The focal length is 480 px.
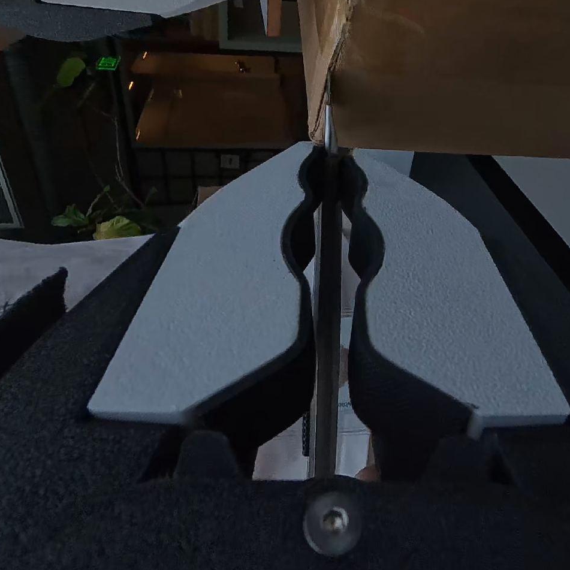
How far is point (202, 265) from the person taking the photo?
0.288 feet

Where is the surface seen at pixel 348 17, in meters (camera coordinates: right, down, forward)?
(0.016, -0.067, 0.108)

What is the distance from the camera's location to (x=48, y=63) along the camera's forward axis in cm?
401.2

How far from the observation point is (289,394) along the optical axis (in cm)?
7.5

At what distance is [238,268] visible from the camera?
0.285 ft

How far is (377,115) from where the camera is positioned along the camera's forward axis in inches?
5.45

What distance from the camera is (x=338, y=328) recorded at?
0.451 ft

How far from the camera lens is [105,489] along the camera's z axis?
0.207 ft

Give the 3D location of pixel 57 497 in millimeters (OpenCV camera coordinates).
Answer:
(-24, 22, 63)

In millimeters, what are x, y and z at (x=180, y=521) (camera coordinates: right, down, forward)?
(-10, 22, 56)

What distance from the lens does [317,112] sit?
0.462ft

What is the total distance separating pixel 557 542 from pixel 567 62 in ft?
0.40

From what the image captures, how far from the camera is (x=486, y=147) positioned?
0.497 feet
